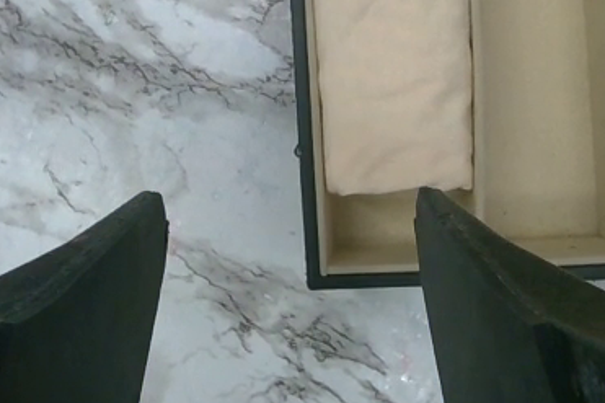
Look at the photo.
(1) How far forward is the cream cloth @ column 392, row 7, measured from the fingertips along where the gripper points? Roughly is fine. Tell me briefly.
Solution: The cream cloth is 10 cm ahead.
(2) Is the cream cloth sitting left or right of the fingertips? Tell me briefly.
Solution: Right, I think.
